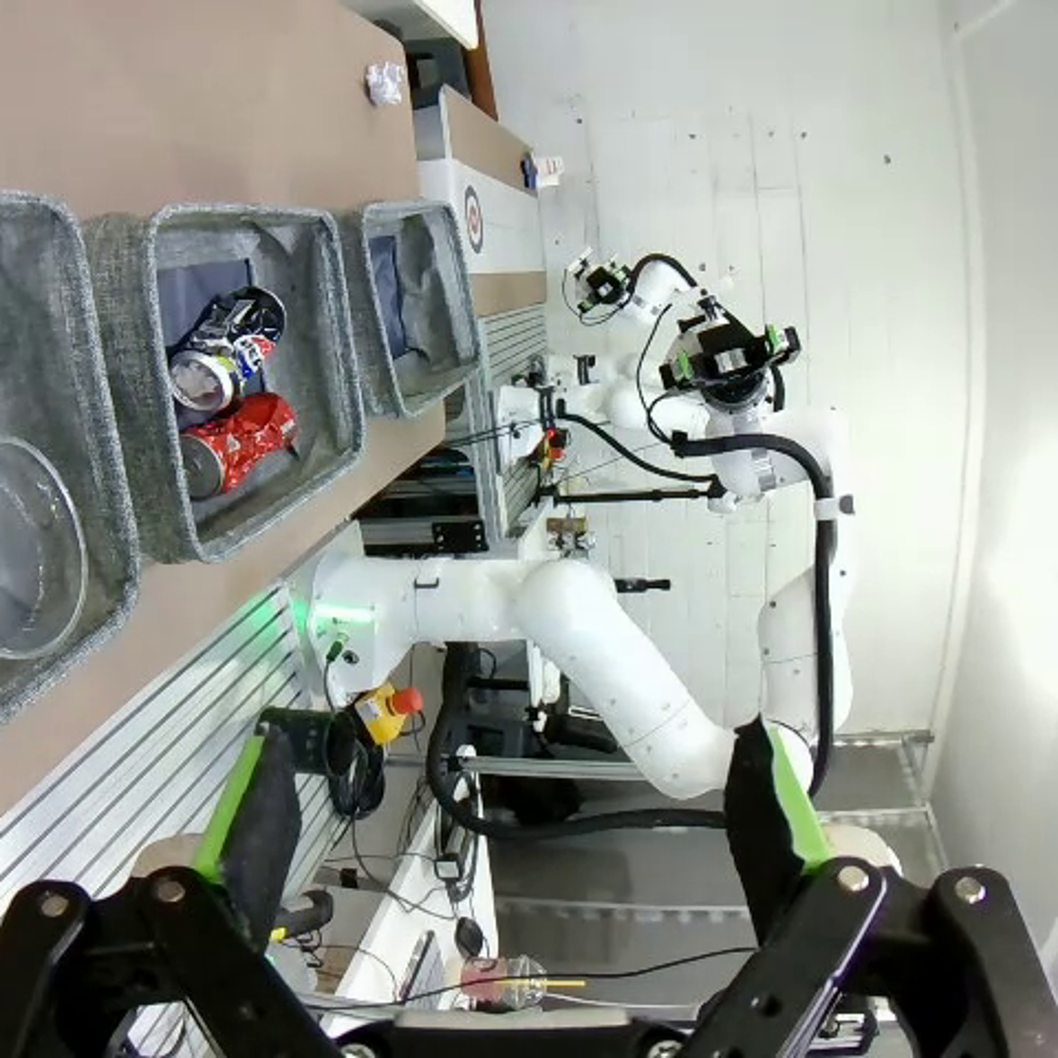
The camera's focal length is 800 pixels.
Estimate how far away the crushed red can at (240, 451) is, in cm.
58.7
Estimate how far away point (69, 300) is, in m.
0.35
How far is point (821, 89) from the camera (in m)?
3.10
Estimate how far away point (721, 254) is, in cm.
351.1
